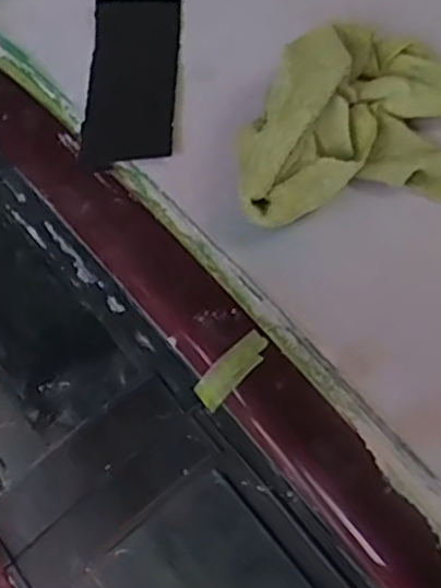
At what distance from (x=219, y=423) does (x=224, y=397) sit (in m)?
0.023

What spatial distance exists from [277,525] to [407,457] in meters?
0.116

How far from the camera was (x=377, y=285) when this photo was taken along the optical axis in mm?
681

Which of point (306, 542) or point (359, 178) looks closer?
point (306, 542)

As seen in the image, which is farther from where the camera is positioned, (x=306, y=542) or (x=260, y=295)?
(x=260, y=295)

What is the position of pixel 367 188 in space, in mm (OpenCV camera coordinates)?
(127, -91, 680)

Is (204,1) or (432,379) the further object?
(204,1)

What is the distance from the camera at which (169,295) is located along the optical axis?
649 millimetres

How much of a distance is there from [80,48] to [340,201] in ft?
1.121

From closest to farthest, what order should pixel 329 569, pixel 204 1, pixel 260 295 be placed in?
1. pixel 329 569
2. pixel 260 295
3. pixel 204 1

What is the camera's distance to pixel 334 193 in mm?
643

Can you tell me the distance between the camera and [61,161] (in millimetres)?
720

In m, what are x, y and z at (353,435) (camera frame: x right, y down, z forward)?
(0.101, 0.110, 0.572)

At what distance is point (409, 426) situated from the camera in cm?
57.3

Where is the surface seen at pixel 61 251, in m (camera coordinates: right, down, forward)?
(-0.155, -0.040, 0.708)

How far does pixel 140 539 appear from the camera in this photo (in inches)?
37.89

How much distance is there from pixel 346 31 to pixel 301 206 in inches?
8.46

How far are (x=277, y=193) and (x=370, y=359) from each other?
0.160 metres

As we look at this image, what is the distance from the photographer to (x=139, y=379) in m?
0.662

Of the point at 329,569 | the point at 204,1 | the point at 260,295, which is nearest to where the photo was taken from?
the point at 329,569

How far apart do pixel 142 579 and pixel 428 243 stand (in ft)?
1.894

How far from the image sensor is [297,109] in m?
0.645

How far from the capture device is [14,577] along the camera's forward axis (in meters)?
0.917
